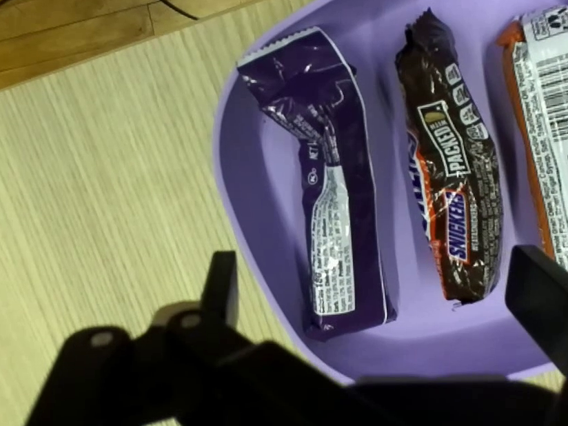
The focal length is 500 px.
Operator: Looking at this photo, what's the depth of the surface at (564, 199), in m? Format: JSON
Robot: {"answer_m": 0.20}
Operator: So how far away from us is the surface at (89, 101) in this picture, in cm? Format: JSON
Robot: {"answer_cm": 25}
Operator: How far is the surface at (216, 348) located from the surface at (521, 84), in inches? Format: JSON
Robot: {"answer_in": 6}
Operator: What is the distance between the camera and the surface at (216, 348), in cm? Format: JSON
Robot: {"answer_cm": 10}
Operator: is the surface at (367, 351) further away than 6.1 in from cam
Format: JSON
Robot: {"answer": true}
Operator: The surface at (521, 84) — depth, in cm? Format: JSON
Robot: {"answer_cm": 20}
